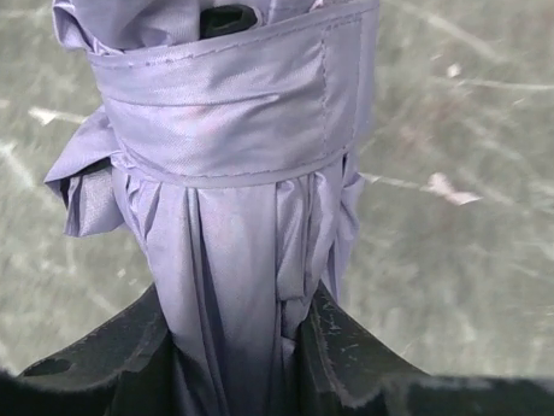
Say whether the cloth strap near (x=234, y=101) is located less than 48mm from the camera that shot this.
no
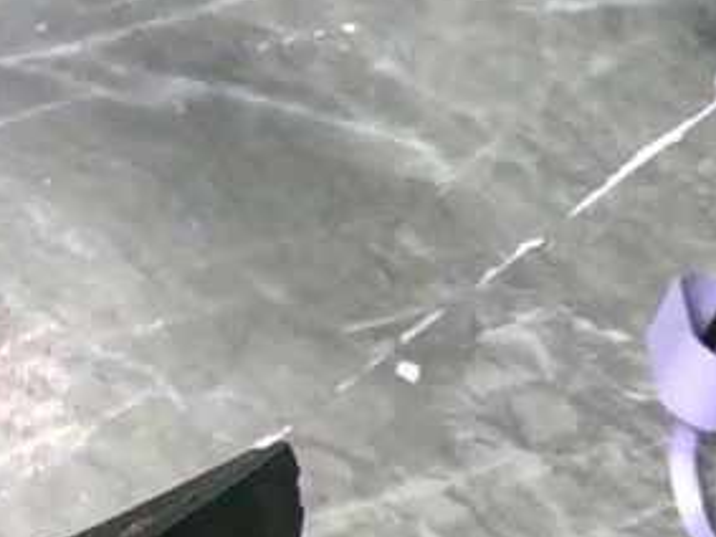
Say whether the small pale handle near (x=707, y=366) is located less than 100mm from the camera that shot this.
no
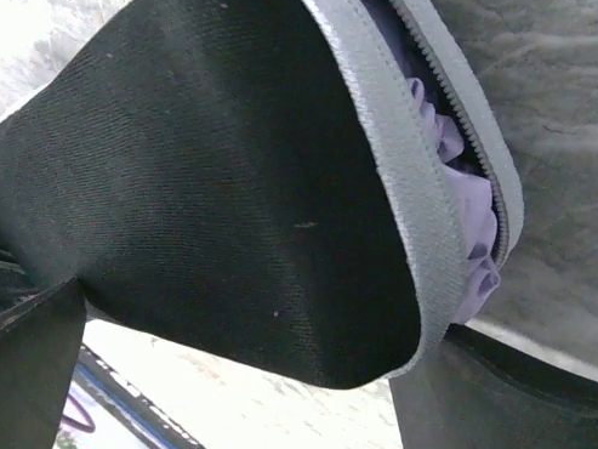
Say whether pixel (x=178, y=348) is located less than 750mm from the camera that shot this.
yes
